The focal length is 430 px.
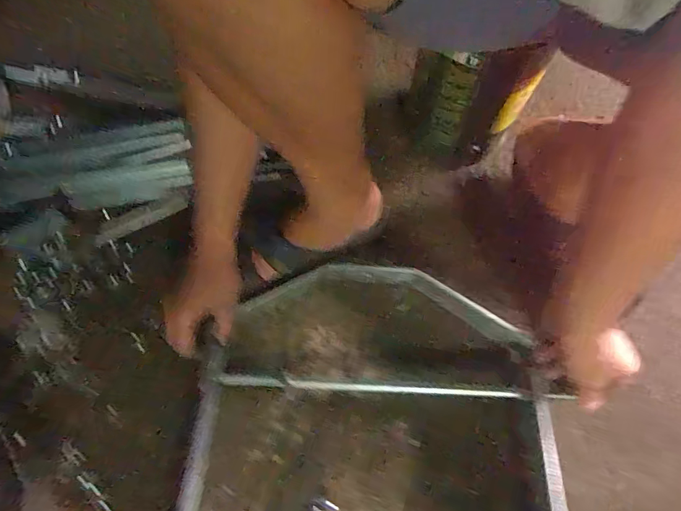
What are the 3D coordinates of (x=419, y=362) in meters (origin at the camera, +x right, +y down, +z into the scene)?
(0.098, 0.135, 0.551)

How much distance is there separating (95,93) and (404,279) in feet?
1.501

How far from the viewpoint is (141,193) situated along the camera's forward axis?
0.591m

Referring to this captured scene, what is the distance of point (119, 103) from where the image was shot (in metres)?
0.552

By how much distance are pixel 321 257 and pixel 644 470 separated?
0.455 metres

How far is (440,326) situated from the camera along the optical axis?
0.563 meters

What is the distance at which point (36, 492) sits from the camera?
0.428 meters

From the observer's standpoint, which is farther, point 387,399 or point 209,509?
point 387,399

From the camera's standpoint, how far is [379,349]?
1.818 ft

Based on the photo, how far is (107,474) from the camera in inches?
18.29

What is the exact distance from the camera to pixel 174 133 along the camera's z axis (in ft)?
2.022

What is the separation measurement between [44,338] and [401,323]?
470 millimetres

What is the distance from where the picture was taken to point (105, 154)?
54.4cm

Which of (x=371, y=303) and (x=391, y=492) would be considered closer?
(x=391, y=492)

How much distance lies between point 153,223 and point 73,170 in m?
0.131

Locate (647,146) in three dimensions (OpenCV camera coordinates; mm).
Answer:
(211, -75, 312)

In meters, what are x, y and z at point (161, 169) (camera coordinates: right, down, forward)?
(-0.259, -0.124, 0.610)

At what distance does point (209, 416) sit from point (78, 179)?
0.327m

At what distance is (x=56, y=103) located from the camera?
48.6cm

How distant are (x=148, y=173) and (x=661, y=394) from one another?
0.724 metres

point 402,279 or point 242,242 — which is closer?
point 242,242
